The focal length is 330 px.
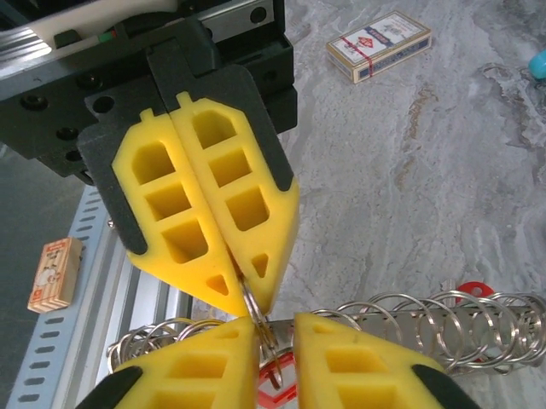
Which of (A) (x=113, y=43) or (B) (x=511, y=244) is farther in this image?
(B) (x=511, y=244)

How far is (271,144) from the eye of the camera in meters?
0.095

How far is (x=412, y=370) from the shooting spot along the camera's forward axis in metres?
0.061

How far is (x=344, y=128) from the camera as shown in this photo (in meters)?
0.305

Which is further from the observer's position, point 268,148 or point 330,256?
point 330,256

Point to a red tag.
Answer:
(468,286)

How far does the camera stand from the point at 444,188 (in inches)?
9.68

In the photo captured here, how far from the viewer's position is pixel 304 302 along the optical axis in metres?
0.226

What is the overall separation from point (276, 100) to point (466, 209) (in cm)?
16.9

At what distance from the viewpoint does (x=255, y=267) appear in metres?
0.092

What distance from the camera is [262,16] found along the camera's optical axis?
115mm

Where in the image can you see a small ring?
(253, 308)

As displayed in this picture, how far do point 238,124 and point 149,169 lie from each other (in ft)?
0.093

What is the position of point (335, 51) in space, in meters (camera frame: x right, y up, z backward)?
(0.064, 0.159, -0.343)

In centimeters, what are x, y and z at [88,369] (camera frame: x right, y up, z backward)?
(-13.5, -12.0, -23.9)

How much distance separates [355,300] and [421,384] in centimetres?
16.7

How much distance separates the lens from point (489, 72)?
0.298m

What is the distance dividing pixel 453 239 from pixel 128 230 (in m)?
0.209

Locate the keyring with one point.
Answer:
(409,320)

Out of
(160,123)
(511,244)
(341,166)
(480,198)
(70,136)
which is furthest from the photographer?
(341,166)
